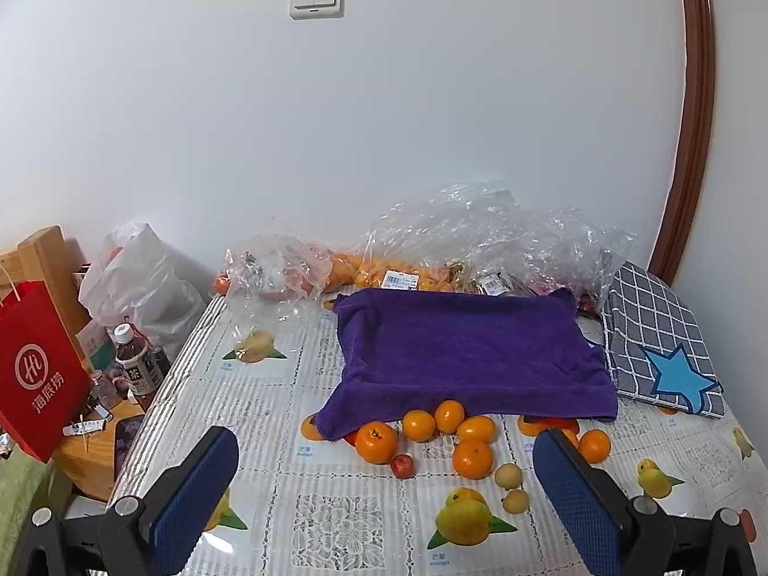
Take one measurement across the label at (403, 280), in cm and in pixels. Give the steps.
Actual size: about 5.8 cm
Opposite edges: (383, 278), (417, 282)
Size in pixels = sqrt((417 - 383)^2 + (282 - 278)^2) = 34 px
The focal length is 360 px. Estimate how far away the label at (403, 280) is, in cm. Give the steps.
Distance from the camera = focal length * actual size / size in pixels = 360 * 5.8 / 34 = 61.4 cm
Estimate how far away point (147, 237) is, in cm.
48.8
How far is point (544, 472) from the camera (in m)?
0.101
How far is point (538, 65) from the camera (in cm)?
46.9
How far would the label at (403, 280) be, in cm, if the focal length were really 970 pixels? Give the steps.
Distance from the camera = focal length * actual size / size in pixels = 970 * 5.8 / 34 = 165.5 cm
